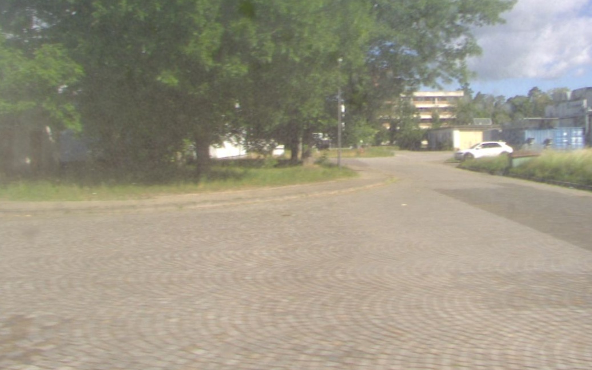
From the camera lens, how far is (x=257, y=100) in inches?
665

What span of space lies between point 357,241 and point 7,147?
1641cm

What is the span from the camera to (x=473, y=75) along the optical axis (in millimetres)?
28846

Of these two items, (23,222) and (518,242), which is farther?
(23,222)

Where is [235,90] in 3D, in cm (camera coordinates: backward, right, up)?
(-1596, -171, 259)

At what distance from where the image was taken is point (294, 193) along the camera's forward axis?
683 inches

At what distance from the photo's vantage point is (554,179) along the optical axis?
23346mm

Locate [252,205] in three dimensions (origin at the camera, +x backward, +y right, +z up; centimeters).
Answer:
(-1512, -115, -52)

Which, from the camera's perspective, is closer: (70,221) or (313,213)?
(70,221)

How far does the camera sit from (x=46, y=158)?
77.4ft

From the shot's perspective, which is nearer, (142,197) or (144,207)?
(144,207)

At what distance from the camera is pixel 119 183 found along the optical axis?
1759cm

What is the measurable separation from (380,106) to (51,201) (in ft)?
71.0

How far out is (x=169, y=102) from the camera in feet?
65.3

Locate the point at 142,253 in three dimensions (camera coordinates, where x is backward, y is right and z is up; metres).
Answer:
(-8.12, -2.17, -0.93)

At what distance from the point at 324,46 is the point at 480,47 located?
1399 cm

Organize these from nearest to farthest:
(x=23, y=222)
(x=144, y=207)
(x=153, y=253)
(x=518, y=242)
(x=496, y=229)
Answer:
(x=153, y=253) → (x=518, y=242) → (x=496, y=229) → (x=23, y=222) → (x=144, y=207)

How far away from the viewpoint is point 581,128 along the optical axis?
45039mm

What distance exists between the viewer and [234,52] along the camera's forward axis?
588 inches

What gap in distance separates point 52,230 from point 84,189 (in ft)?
18.0

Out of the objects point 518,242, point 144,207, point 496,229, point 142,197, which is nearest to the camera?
point 518,242

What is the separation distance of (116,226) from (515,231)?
7.46 m

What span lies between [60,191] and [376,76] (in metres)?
18.1
